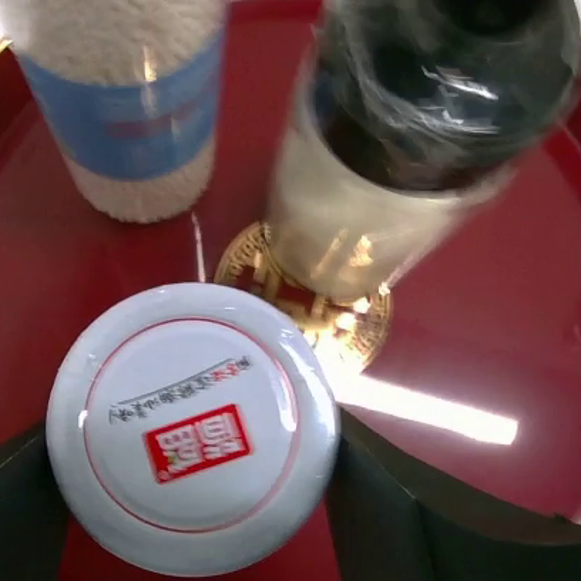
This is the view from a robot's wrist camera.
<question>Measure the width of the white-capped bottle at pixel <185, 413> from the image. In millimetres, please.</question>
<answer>roughly 60 millimetres</answer>
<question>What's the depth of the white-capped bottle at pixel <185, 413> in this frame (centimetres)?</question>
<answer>roughly 11.3 centimetres</answer>
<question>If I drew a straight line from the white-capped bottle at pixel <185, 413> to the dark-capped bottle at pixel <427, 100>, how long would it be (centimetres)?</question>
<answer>roughly 8.2 centimetres</answer>
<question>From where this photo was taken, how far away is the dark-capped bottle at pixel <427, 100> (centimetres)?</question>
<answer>roughly 11.6 centimetres</answer>
